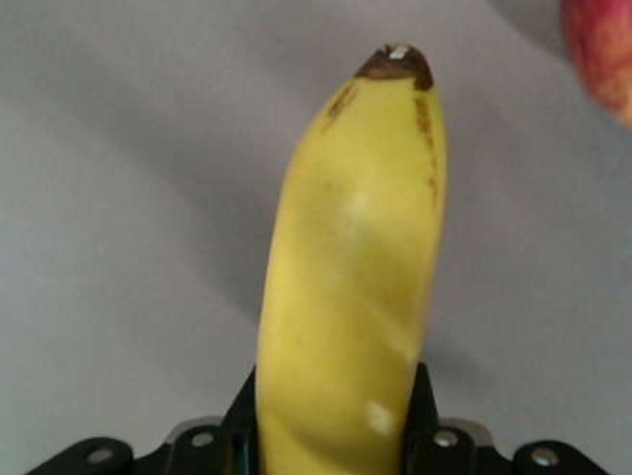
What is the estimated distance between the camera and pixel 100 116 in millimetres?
213

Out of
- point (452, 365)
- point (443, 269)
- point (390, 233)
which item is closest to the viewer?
point (390, 233)

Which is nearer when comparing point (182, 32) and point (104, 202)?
point (182, 32)

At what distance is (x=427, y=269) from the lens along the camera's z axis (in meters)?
0.114

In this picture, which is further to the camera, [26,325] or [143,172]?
[26,325]

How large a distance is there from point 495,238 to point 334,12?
9.8cm

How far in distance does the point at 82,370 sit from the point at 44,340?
23mm

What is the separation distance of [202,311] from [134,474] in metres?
0.129

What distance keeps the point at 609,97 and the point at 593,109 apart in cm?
5.8

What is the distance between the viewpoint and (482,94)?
17.8 centimetres

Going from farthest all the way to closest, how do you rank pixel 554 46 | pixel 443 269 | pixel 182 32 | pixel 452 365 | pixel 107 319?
pixel 107 319 → pixel 452 365 → pixel 443 269 → pixel 182 32 → pixel 554 46

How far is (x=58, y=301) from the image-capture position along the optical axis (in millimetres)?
262

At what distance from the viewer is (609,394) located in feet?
0.734

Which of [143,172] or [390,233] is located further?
[143,172]

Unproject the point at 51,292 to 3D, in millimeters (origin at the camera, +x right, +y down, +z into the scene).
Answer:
(-116, 24, 260)

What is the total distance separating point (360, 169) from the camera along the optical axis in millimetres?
106

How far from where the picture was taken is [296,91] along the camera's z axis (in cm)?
19.2

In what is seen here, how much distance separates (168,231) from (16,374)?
0.125 m

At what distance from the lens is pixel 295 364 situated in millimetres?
118

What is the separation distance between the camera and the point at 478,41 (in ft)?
0.560

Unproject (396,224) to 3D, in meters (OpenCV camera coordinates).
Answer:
(0.016, -0.003, 0.107)

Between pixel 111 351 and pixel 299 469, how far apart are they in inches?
6.77

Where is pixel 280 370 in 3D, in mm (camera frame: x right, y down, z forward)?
(-7, 28, 121)
